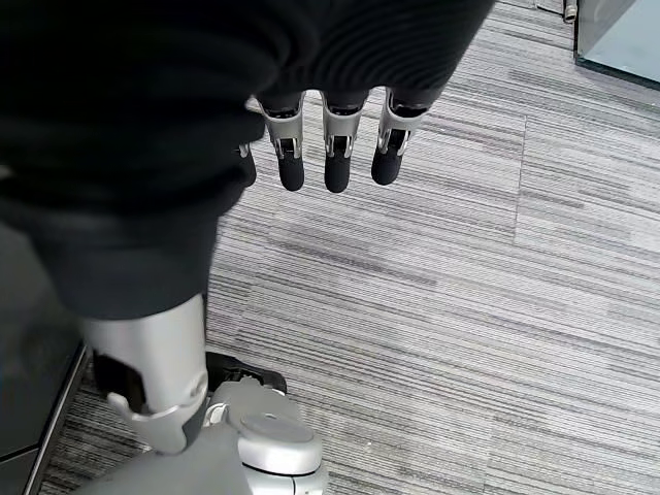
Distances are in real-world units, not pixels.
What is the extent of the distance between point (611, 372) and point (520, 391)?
173 millimetres

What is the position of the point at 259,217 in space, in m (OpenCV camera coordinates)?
(-0.105, -0.088, 0.619)

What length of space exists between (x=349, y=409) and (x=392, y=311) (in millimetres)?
182

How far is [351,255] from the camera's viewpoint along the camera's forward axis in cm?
60.7

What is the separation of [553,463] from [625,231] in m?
0.460

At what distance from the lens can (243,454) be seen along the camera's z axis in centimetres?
25.6

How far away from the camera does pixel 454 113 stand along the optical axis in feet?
2.251

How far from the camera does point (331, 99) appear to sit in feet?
0.380

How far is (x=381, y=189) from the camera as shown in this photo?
641 mm

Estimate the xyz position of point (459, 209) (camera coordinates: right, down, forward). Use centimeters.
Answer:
(28.3, -10.4, 63.6)

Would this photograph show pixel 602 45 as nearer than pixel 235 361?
No

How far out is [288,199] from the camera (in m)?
0.629

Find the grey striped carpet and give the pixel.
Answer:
(494,339)

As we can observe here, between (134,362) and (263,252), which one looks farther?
(263,252)

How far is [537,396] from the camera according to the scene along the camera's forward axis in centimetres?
55.8

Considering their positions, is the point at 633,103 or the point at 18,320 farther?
the point at 633,103

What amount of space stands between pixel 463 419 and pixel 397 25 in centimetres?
61.6

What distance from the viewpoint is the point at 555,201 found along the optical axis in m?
0.647
